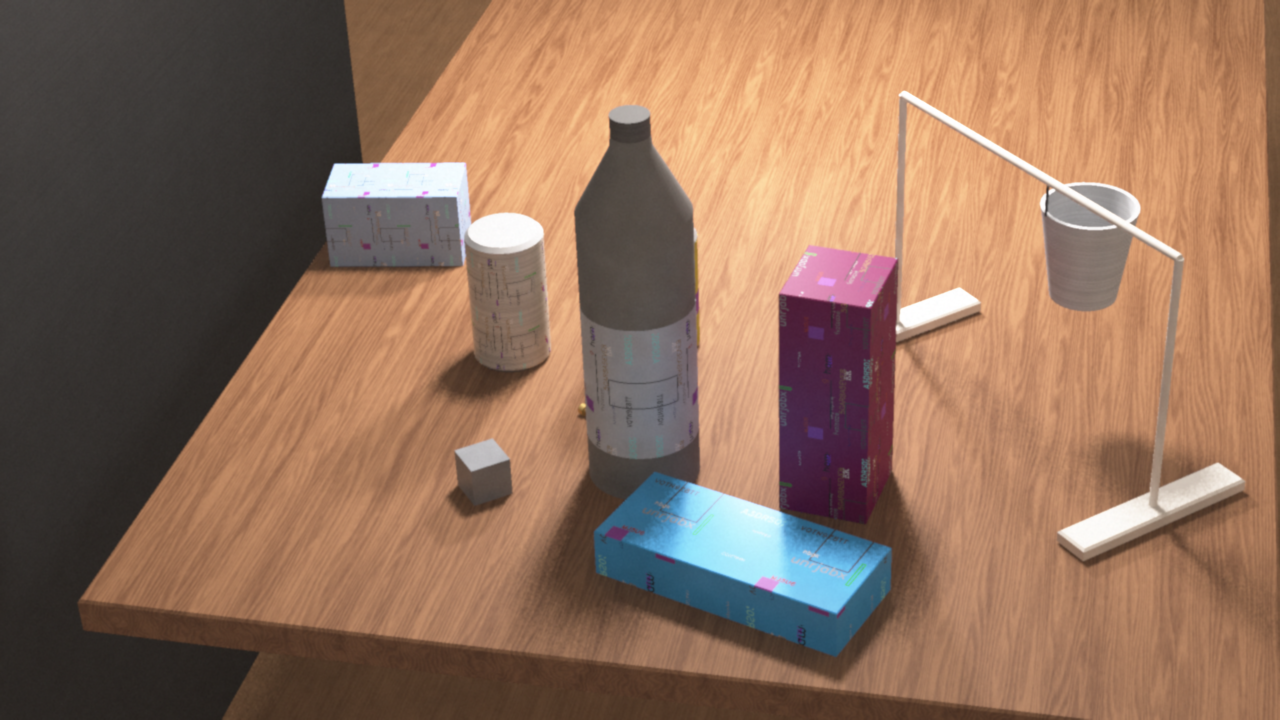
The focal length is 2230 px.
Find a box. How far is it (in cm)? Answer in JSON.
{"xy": [396, 214], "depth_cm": 202.2}
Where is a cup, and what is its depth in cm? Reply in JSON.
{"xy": [1086, 246], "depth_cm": 167.6}
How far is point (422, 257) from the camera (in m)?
2.045
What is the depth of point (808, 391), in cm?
164.7
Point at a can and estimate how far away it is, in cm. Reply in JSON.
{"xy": [508, 292], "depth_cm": 184.6}
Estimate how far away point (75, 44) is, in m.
2.196
